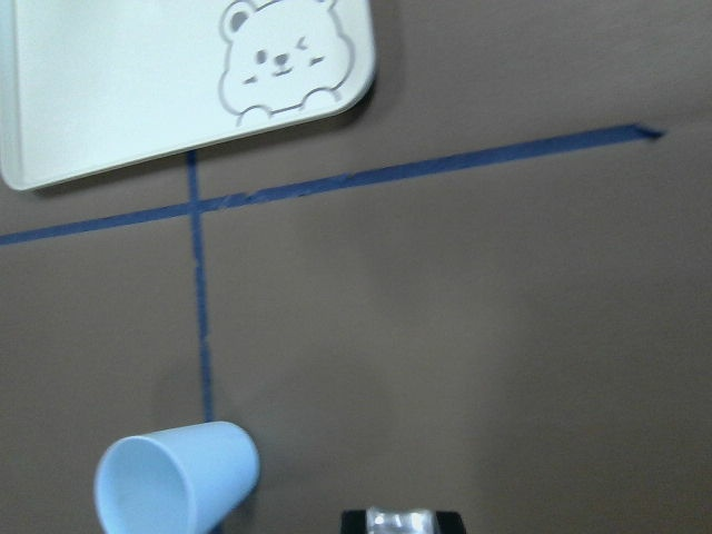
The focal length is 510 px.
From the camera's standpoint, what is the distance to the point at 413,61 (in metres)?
0.34

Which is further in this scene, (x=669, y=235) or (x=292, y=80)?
(x=292, y=80)

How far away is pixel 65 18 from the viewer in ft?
1.55

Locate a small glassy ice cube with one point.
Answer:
(399,521)

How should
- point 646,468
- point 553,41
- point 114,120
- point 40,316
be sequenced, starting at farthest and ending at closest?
point 40,316 > point 114,120 > point 553,41 > point 646,468

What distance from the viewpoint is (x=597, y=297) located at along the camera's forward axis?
29.0cm

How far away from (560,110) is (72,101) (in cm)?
41.2

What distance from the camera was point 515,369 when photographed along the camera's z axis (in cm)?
30.6

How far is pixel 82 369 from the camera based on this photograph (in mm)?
447

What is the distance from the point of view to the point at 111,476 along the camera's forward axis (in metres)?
0.33

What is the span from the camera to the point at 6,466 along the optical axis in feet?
1.59

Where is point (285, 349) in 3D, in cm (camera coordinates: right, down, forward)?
(-5.2, 6.1, 36.8)

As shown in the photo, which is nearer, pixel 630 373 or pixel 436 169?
pixel 630 373

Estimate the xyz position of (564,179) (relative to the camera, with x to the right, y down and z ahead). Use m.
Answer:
(0.120, -0.050, 0.299)

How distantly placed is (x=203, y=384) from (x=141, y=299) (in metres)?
0.09

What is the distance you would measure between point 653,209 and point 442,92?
0.14 meters

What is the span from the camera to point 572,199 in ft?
0.97

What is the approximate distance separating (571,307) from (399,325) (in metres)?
0.10
